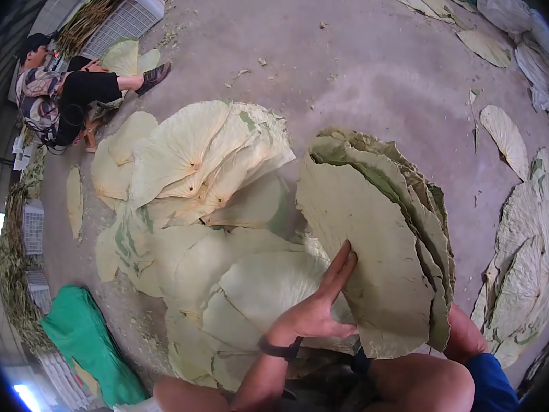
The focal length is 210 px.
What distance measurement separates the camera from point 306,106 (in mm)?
589

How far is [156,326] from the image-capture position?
73.8 cm

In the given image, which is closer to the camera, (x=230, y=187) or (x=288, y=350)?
(x=288, y=350)

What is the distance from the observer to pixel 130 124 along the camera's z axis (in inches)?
32.30

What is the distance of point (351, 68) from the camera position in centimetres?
55.4

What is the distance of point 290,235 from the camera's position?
0.562m

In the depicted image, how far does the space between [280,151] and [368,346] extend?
506 millimetres

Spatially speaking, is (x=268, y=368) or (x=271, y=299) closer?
(x=268, y=368)

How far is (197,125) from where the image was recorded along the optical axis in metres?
0.599

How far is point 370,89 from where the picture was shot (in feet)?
1.756

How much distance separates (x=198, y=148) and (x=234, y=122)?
130mm

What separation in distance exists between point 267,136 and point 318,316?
17.99 inches

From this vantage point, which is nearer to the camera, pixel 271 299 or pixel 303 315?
pixel 303 315

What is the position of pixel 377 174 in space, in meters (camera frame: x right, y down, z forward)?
(0.111, -0.033, 0.206)

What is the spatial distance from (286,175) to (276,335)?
0.412 metres

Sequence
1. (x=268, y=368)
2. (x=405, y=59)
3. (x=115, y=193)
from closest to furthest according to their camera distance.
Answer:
1. (x=268, y=368)
2. (x=405, y=59)
3. (x=115, y=193)

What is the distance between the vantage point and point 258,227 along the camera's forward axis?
603mm

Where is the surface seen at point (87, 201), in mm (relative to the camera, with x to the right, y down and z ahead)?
(-1243, -10, 989)

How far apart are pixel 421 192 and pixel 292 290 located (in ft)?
1.379

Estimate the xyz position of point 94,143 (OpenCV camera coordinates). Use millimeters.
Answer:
(-1118, -367, 910)

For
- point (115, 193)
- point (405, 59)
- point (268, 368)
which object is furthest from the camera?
point (115, 193)

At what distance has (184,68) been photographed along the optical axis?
754mm

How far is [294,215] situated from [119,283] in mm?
982
